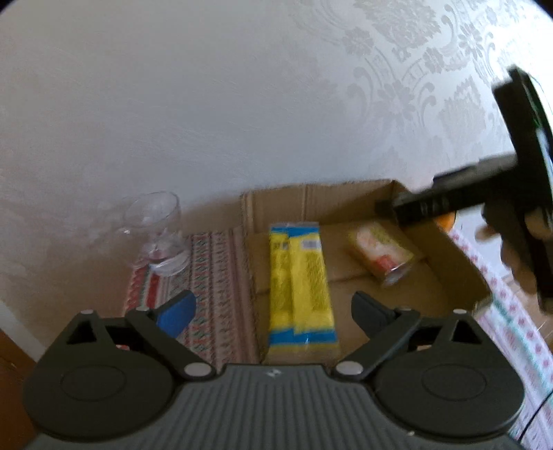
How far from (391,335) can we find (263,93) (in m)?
0.312

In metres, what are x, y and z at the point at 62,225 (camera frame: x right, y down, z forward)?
(-0.369, -0.012, 0.338)

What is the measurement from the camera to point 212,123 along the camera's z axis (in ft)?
1.013

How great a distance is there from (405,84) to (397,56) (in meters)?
0.048

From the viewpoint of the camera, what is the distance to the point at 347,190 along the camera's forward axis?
376 millimetres

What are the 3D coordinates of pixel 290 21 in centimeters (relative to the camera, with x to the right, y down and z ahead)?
(2.0, -26.2, 24.2)

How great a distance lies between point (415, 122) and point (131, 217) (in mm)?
456

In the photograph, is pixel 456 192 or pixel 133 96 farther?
pixel 133 96

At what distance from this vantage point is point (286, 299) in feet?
0.895

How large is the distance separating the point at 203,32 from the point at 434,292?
0.437 metres

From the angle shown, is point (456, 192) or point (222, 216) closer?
point (456, 192)

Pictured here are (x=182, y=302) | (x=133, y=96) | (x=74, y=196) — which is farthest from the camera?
(x=74, y=196)

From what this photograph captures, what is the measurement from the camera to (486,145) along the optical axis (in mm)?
399

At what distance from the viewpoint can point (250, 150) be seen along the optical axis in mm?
341

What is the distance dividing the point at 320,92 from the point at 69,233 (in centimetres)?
46.5

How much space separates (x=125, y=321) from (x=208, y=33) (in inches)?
12.39

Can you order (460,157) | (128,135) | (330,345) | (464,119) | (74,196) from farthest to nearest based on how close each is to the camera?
(460,157) > (464,119) > (74,196) > (128,135) > (330,345)

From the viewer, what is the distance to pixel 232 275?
13.55 inches

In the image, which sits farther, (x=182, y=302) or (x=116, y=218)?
(x=116, y=218)

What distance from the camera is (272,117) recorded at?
31.8 cm

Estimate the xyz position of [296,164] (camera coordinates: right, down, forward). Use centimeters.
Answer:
(3.2, -9.9, 36.6)

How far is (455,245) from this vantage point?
0.261m

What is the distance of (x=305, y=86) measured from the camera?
0.299m
